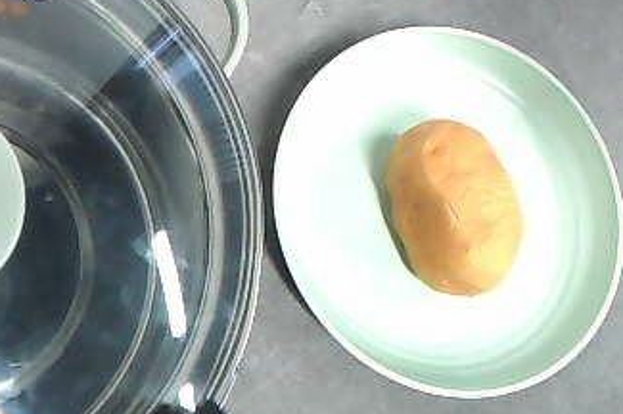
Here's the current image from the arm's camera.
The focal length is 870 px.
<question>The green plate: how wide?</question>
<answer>20.2 centimetres</answer>
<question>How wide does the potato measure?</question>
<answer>6.3 centimetres</answer>
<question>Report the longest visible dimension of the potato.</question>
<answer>9.4 centimetres</answer>
